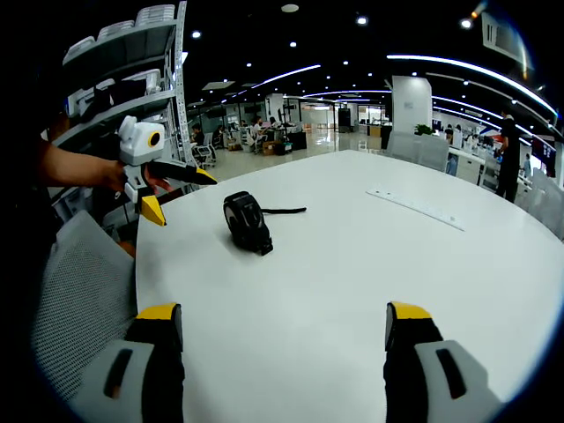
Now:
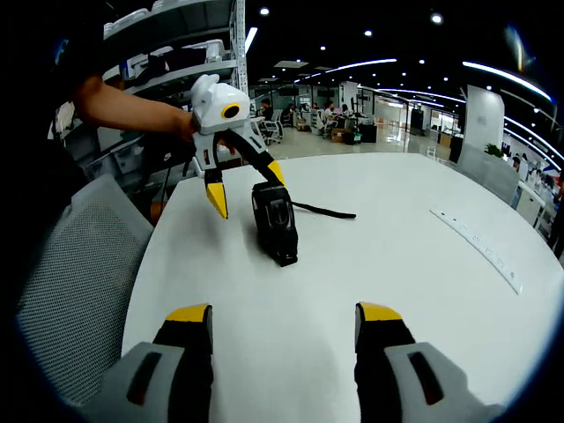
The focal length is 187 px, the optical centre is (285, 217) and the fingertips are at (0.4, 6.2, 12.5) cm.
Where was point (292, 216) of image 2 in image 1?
[261, 215]
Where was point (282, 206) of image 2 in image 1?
[254, 207]
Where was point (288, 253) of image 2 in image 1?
[265, 244]
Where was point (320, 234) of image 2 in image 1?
[281, 229]
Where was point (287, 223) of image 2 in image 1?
[259, 221]
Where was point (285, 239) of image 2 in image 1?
[258, 234]
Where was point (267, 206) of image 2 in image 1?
[242, 210]
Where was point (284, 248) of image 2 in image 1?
[260, 241]
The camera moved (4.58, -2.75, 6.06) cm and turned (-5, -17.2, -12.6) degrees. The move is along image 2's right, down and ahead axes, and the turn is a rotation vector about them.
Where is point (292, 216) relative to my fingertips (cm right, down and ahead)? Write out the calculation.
Same point in image 1: (261, 215)
Lens distortion: small
Without the rotation = (261, 215) rotated by (5, 17.2, 12.6) degrees = (320, 200)
Disparity in x = 320 - 292 = 28 px
Pixels from centre = 320 - 285 = 35 px
Depth = (focal length * move right - pixels from centre * move ahead) / disparity = (187 * 4.58 - 35 * 6.06) / 28 = (856.46 - 212.1) / 28 = 644.36 / 28 = 23.0 cm
Right of the camera = (x - centre x) * depth / focal length = (292 - 285) * 23.0 / 187 = 0.9 cm
Down from the camera = (y - centre y) * depth / focal length = (216 - 217) * 23.0 / 187 = -0.1 cm
Offset = (right, down, depth) - fingertips = (0.9, -0.1, 23.0) - (0.4, 6.2, 12.5) = (0.5, -6.3, 10.5) cm
Is that point where the fingertips would close? no
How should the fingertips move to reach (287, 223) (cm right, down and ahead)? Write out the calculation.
Same point in image 1: (259, 221)
Lens distortion: small
Without the rotation = (259, 221) rotated by (5, 17.2, 12.6) degrees = (317, 205)
Disparity in x = 317 - 287 = 30 px
Pixels from centre = 317 - 285 = 32 px
Depth = (focal length * move right - pixels from centre * move ahead) / disparity = (187 * 4.58 - 32 * 6.06) / 30 = (856.46 - 193.92) / 30 = 662.54 / 30 = 22.1 cm
Right of the camera = (x - centre x) * depth / focal length = (287 - 285) * 22.1 / 187 = 0.2 cm
Down from the camera = (y - centre y) * depth / focal length = (223 - 217) * 22.1 / 187 = 0.7 cm
Offset = (right, down, depth) - fingertips = (0.2, 0.7, 22.1) - (0.4, 6.2, 12.5) = (-0.2, -5.5, 9.6) cm
Is that point where the fingertips would close? no
